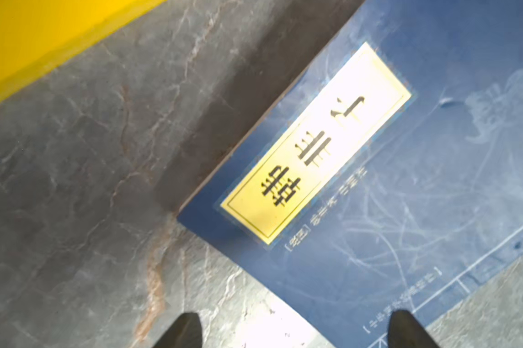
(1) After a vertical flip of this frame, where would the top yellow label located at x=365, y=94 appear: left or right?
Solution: right
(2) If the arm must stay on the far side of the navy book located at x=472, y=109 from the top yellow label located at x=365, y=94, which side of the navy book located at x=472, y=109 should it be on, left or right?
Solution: right
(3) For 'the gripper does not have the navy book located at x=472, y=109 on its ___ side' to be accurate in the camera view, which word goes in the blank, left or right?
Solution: left
